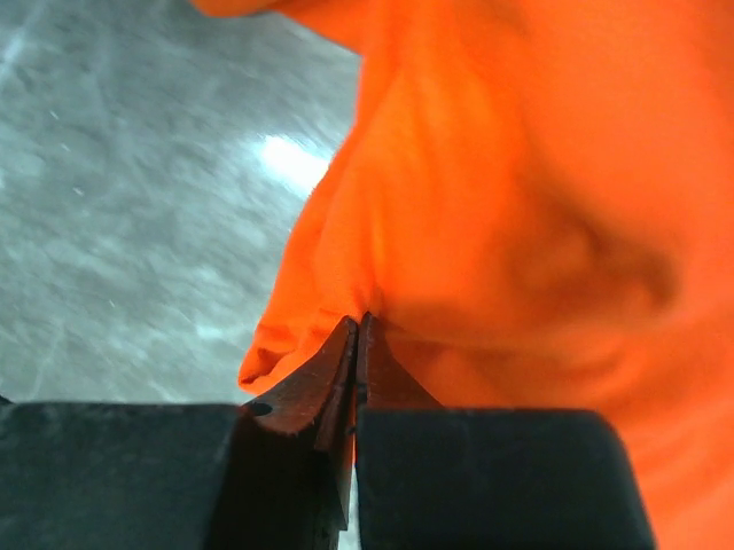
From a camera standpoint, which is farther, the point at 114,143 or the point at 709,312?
the point at 114,143

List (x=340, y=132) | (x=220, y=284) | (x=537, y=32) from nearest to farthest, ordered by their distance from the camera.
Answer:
(x=537, y=32) → (x=340, y=132) → (x=220, y=284)

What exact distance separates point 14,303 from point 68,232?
0.156ft

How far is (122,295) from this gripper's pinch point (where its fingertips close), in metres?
0.10

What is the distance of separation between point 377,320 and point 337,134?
59 millimetres

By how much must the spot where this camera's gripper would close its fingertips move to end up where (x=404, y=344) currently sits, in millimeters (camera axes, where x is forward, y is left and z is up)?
(3, -15, -5)

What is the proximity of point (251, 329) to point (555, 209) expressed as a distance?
0.11m

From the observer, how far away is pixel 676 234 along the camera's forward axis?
0.12 meters

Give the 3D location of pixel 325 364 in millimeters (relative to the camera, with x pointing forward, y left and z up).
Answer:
(101, 11, -21)

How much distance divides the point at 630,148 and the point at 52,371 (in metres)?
0.24

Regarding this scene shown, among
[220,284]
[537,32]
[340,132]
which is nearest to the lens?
[537,32]

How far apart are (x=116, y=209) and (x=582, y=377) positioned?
171mm

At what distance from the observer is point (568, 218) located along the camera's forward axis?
132 millimetres

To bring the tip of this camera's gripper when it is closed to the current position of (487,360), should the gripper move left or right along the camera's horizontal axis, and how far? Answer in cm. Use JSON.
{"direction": "right", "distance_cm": 4.2}

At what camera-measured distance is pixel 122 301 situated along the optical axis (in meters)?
0.18

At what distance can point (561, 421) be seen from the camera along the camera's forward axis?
1.30 inches

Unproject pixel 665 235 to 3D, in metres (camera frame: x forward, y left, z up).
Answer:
(0.125, -0.081, 0.011)

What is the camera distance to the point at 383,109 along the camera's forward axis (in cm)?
13.0

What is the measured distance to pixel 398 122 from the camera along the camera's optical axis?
0.429ft

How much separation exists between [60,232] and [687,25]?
21.3 cm

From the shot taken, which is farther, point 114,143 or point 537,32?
point 114,143

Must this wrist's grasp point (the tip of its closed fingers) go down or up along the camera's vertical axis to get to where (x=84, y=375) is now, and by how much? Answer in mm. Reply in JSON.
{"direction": "down", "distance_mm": 26}

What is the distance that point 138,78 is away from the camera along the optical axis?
0.15 meters

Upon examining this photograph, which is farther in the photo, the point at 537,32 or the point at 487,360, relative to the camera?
the point at 487,360

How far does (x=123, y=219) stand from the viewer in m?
0.16

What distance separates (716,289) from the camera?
0.13m

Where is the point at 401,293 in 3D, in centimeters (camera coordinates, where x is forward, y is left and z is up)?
(14.3, -0.8, -0.7)
